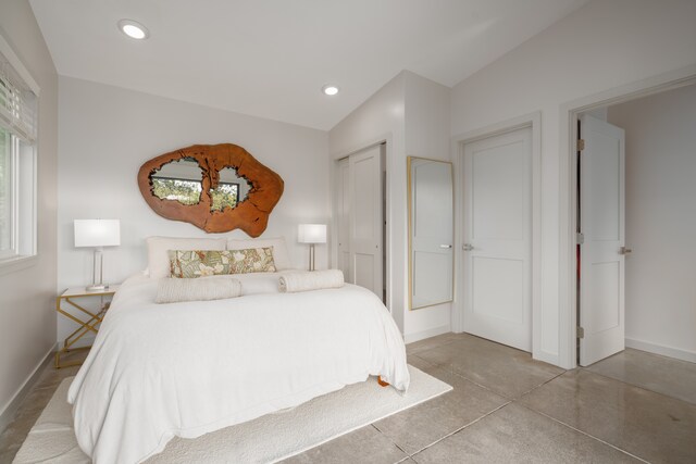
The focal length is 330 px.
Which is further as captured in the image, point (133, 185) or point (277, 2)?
point (133, 185)

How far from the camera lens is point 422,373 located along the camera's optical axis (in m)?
2.55

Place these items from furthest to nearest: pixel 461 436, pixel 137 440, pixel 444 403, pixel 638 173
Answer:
1. pixel 638 173
2. pixel 444 403
3. pixel 461 436
4. pixel 137 440

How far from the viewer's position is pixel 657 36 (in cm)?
220

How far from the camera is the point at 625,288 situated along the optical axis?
127 inches

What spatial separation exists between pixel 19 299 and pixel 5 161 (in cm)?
89

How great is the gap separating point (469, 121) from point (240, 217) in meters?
2.67

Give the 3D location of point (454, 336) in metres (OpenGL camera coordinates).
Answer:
(1.11, -1.09, -3.47)

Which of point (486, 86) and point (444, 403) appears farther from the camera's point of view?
point (486, 86)

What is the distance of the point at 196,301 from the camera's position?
1.83 m

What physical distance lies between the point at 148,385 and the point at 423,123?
3.06m

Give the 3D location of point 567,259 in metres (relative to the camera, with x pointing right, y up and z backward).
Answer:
(1.75, -0.22, -2.65)

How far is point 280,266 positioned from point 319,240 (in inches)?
23.5

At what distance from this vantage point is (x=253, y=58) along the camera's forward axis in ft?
9.45

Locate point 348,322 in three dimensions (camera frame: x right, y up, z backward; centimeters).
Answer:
(0, -57, -209)

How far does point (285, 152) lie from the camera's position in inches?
163

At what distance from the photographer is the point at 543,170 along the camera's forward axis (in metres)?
2.79

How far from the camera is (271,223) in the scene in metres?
4.02

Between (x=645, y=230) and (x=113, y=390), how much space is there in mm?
4204

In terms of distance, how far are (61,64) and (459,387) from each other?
4.13 m

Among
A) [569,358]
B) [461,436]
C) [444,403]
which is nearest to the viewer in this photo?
[461,436]

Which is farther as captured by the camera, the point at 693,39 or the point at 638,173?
the point at 638,173

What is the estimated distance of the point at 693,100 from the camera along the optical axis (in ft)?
9.30
